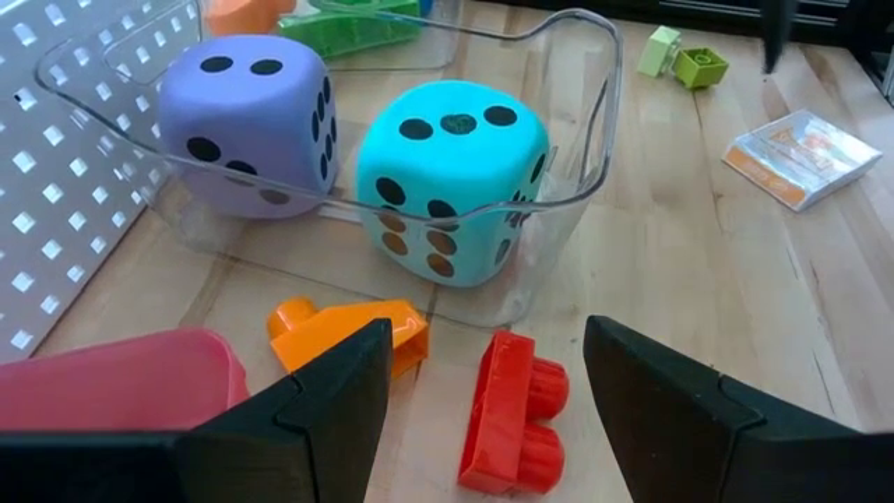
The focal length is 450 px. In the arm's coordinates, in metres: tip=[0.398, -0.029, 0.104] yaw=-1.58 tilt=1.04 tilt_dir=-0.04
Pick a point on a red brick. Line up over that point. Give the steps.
Red brick: pixel (510, 411)
Going straight down, the gripper lands at: (463, 453)
Error right in the picture ≈ 0.019 m
Error up in the picture ≈ 0.014 m
Picture right, in the arm's axes = (cos(yaw), sin(yaw)) = (cos(-1.58), sin(-1.58)) = (-0.009, -1.000)
Picture up, in the arm's axes = (-sin(yaw), cos(yaw)) = (1.000, -0.009)
Move = error right × picture right + error up × picture up = 0.019 × (-0.009, -1.000) + 0.014 × (1.000, -0.009) = (0.014, -0.019) m
Goal = tip + move = (0.398, -0.029) + (0.014, -0.019) = (0.412, -0.048) m
Length of the move = √(0.014² + (-0.019)²) = 0.024 m
Lined up to begin with (within 0.02 m)? 0.024 ≥ 0.02, so no
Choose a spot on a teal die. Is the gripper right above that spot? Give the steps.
Teal die: pixel (447, 179)
Going straight down, the gripper lands at: (463, 453)
Error right in the picture ≈ -0.010 m
Error up in the picture ≈ 0.098 m
Picture right, in the arm's axes = (cos(yaw), sin(yaw)) = (cos(-1.58), sin(-1.58)) = (-0.009, -1.000)
Picture up, in the arm's axes = (-sin(yaw), cos(yaw)) = (1.000, -0.009)
Move = error right × picture right + error up × picture up = -0.010 × (-0.009, -1.000) + 0.098 × (1.000, -0.009) = (0.098, 0.009) m
Goal = tip + move = (0.398, -0.029) + (0.098, 0.009) = (0.496, -0.020) m
Length of the move = √(0.098² + 0.009²) = 0.098 m
Lined up (within 0.02 m)? 0.098 ≥ 0.02, so no
